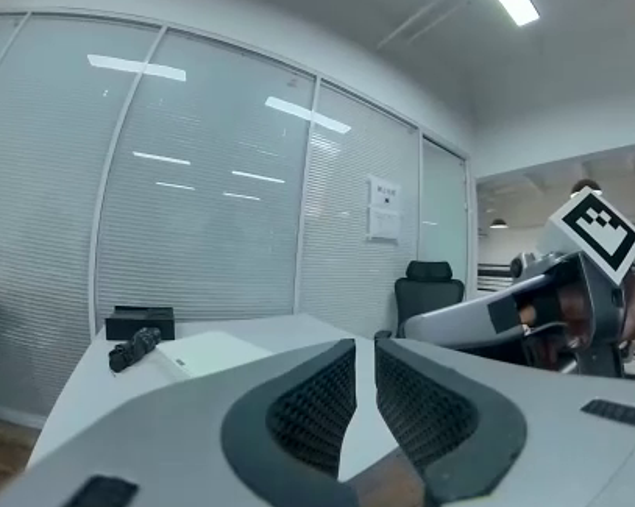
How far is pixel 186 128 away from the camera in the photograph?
1077 millimetres

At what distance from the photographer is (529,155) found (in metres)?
1.668

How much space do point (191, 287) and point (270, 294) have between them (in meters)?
0.412

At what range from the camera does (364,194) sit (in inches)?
61.58

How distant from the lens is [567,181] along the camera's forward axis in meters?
3.203

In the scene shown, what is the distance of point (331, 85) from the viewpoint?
1.406 metres

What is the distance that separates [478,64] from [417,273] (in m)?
2.681

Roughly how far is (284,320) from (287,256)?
0.353 metres

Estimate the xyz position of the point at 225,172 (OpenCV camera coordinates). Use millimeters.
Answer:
(-494, -416, 1185)

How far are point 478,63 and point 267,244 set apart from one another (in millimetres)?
3081

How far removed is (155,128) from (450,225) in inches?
93.99

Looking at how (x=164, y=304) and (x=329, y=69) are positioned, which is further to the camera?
(x=329, y=69)

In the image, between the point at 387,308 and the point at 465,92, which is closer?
the point at 387,308

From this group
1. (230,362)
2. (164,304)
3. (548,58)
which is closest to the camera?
(230,362)

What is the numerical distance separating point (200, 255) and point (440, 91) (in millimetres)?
2667

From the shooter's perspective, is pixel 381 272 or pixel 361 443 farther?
pixel 381 272

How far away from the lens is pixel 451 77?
2.025 meters

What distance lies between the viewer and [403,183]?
1.725 meters

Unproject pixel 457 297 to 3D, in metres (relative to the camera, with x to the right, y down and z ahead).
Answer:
(0.947, 0.321, 1.433)

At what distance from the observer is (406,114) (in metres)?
1.725

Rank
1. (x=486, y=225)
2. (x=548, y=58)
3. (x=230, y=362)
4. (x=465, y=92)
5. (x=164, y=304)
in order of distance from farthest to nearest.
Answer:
(x=486, y=225)
(x=465, y=92)
(x=548, y=58)
(x=164, y=304)
(x=230, y=362)

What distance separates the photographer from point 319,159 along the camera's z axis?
4.617 ft

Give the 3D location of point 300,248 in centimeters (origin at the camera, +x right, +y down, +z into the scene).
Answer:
(-10.0, -2.6, 137.7)
